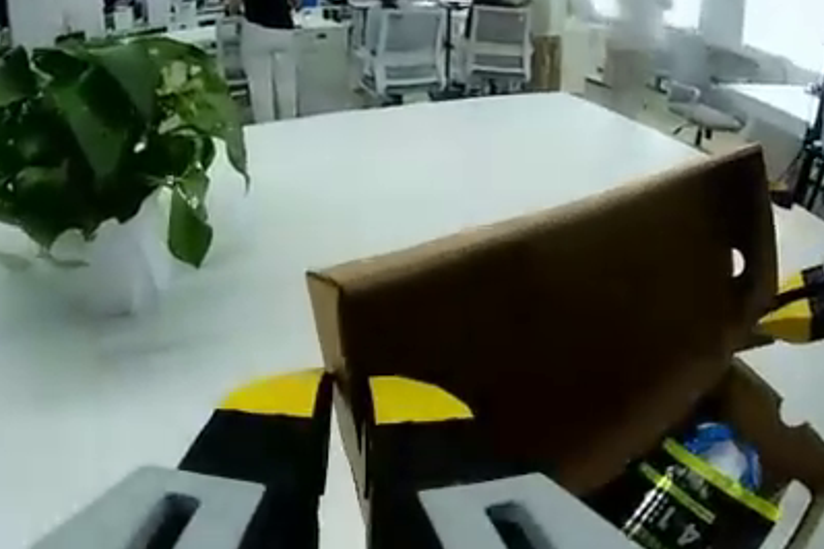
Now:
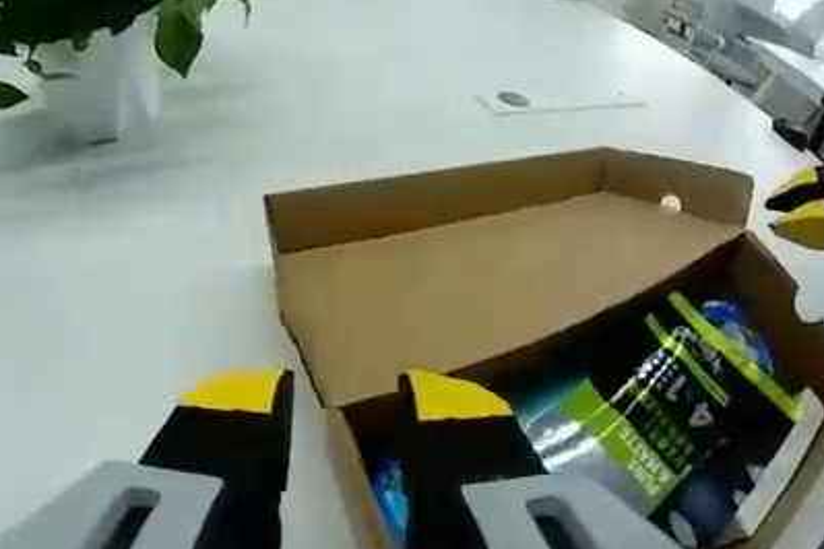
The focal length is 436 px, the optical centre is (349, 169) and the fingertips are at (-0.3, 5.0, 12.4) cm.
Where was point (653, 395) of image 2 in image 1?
[646, 527]
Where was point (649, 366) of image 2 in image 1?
[644, 505]
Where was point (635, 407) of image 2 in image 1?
[632, 536]
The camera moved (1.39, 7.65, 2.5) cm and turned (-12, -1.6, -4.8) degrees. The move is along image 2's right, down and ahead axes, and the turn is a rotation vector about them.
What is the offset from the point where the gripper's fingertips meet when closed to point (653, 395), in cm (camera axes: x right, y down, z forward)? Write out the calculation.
In image 1: (646, 527)
Lens distortion: too large to triangulate
Depth by eye ≈ 15.0 cm
Right of the camera ≈ 14.6 cm
Down from the camera ≈ 10.8 cm
Offset = (right, down, depth) - fingertips = (14.6, 10.8, 15.0) - (-0.3, 5.0, 12.4) = (14.9, 5.8, 2.6) cm
Between the fingers? no
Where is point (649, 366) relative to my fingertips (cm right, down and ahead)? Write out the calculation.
In image 1: (644, 505)
Lens distortion: too large to triangulate
Depth by eye ≈ 16.2 cm
Right of the camera ≈ 14.9 cm
Down from the camera ≈ 9.7 cm
Offset = (right, down, depth) - fingertips = (14.9, 9.7, 16.2) - (-0.3, 5.0, 12.4) = (15.2, 4.7, 3.8) cm
Between the fingers? no
